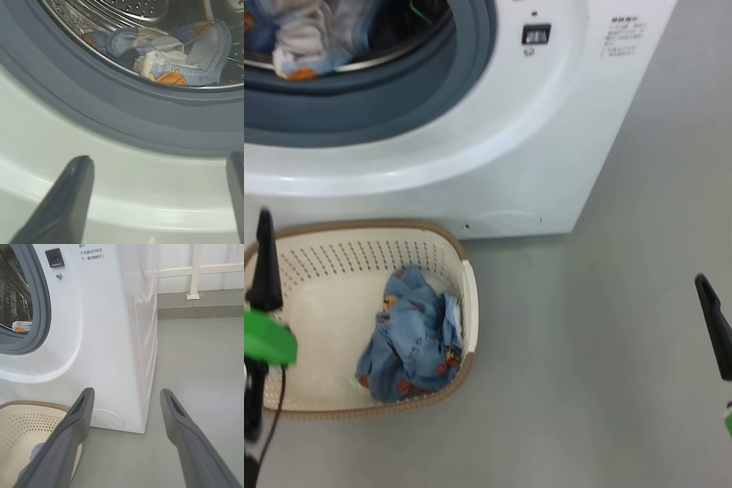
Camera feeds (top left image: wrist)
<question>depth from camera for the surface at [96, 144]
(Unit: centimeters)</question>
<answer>26.1 centimeters from the camera.</answer>
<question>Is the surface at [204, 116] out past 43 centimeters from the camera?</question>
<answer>Nope</answer>
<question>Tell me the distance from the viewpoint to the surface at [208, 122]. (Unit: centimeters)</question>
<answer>It's about 26.0 centimeters away.</answer>
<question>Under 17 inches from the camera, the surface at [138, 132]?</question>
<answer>Yep</answer>
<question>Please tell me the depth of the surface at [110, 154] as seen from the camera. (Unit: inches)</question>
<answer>About 10.6 inches.</answer>
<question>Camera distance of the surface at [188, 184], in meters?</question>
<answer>The surface at [188, 184] sits about 0.289 meters away.</answer>
